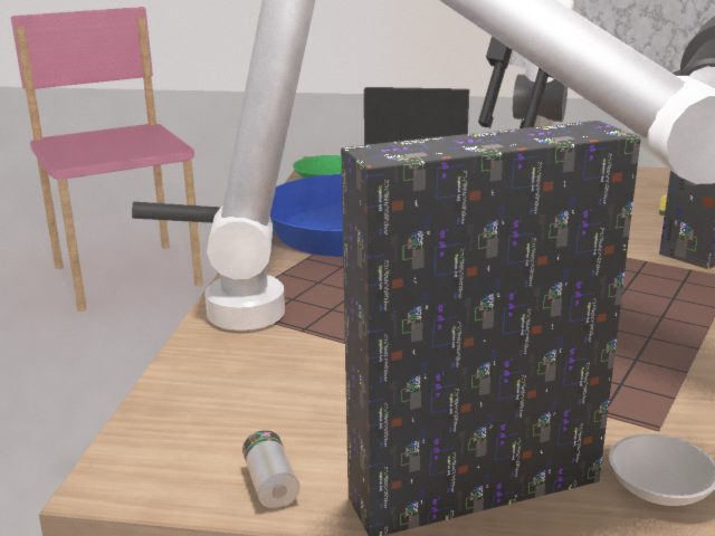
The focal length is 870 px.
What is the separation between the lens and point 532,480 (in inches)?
26.41

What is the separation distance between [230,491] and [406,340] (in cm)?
21.6

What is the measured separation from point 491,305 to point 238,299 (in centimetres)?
40.3

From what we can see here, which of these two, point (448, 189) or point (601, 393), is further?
point (601, 393)

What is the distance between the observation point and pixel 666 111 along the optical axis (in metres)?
0.637

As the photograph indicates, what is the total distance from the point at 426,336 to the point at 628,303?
1.587 ft

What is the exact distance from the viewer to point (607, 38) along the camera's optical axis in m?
0.671

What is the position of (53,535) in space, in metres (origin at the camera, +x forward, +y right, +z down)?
(0.679, -0.238, 0.209)

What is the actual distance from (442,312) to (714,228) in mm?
611

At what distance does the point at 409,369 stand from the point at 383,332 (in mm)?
37

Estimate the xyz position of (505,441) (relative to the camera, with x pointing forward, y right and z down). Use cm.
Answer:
(64.6, 11.0, 12.9)

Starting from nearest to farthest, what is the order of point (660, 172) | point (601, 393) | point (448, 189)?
point (448, 189) < point (601, 393) < point (660, 172)

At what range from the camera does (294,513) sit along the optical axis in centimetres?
66.7

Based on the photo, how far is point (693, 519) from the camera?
65.4cm

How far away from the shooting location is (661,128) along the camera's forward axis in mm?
635

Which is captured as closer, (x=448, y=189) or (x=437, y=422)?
(x=448, y=189)

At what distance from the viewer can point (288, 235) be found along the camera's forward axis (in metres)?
1.132

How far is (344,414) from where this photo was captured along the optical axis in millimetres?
791

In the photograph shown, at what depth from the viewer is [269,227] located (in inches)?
37.20

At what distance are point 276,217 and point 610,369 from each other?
66.3 centimetres

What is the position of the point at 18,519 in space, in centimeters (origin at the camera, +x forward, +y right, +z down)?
(180.8, -70.6, 52.5)

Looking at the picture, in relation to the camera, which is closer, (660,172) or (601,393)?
(601,393)

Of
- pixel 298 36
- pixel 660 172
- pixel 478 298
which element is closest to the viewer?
pixel 478 298
